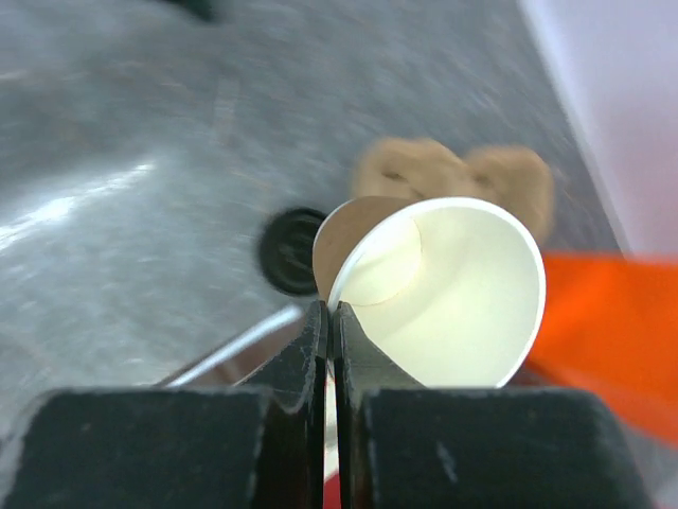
Question: From where this photo was taken, how far away is the spot at pixel column 416, row 234 (inches)?
Answer: Approx. 8.5in

Question: From where this photo was taken, how far away is the spot at pixel column 413, row 304 (inches)?
Answer: Approx. 8.4in

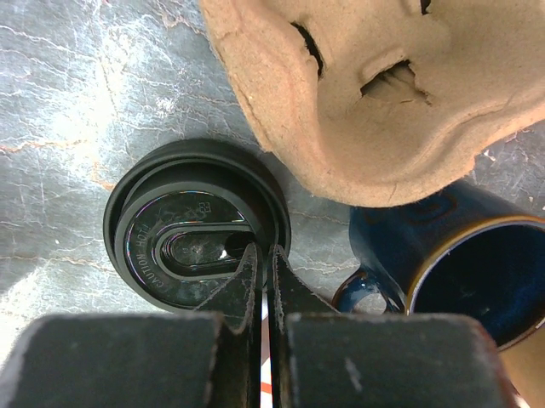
Question: From where this photo was taken, how far away is the spot at pixel column 129, row 280 (inches)?
Answer: Approx. 6.0in

Question: From where this photo was taken, how far away is the spot at pixel column 28, row 167 (inches)?
Answer: Approx. 6.3in

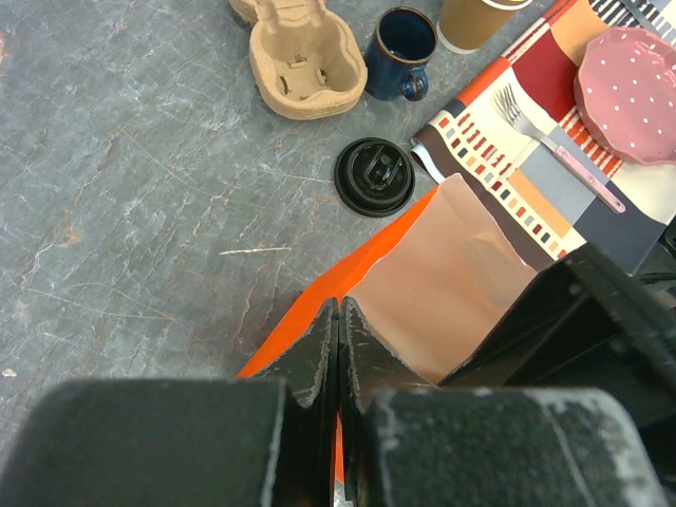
Question: From where this photo was taken, how far away is the spot at pixel column 200, row 207 (inches)?
Answer: Approx. 16.1in

Question: From where this photo was taken, how far away is the spot at pixel column 430, row 230 (inches)?
Answer: Approx. 6.3in

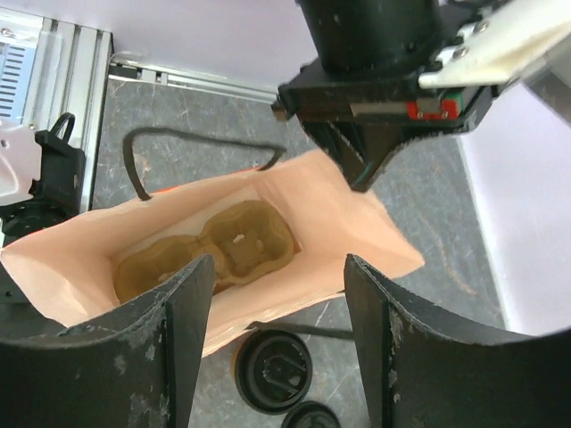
Question: From where this photo was taken, how far away is the spot at pixel column 359, row 266 (inches)?
Answer: Approx. 5.1in

Question: From where this photo was taken, how far away is the spot at pixel column 471, row 166 (inches)?
Answer: Approx. 30.0in

